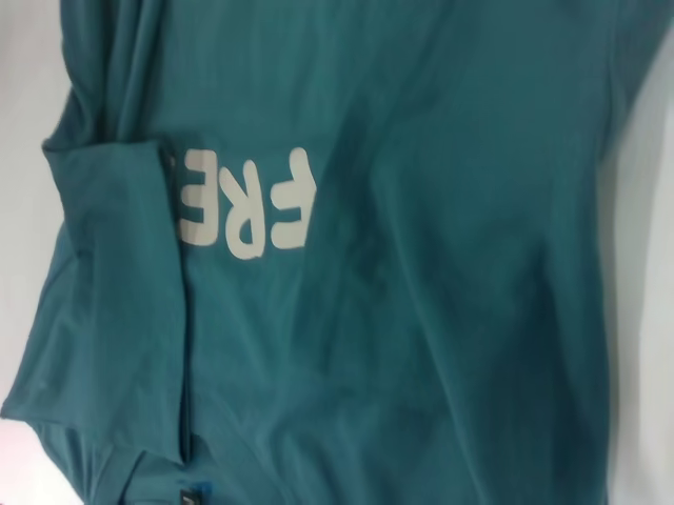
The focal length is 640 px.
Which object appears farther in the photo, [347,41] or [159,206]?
[159,206]

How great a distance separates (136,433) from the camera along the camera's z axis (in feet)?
1.266

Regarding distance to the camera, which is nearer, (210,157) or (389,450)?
(389,450)

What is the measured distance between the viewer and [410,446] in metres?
0.260

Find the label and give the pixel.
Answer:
(194, 492)

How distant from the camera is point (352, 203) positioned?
26.8 centimetres

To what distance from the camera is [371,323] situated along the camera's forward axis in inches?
10.46

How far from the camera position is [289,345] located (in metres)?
0.284

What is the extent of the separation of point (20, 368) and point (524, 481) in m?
0.386

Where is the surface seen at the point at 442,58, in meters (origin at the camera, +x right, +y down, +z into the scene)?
(0.039, -0.077, 0.249)

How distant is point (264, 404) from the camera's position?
0.316 metres

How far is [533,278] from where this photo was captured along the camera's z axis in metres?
0.225

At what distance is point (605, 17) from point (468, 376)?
0.130m

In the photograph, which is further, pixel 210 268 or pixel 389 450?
pixel 210 268

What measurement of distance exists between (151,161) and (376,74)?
0.143 meters

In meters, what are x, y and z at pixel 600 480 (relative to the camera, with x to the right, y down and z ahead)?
(0.086, 0.075, 0.215)

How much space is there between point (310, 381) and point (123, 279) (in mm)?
150

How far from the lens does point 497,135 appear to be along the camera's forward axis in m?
0.236
